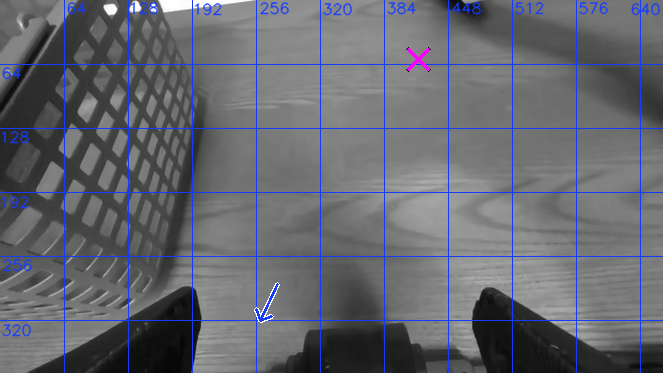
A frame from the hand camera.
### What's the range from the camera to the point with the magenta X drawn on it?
about 22.5 in

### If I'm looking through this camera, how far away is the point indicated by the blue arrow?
about 14.6 in

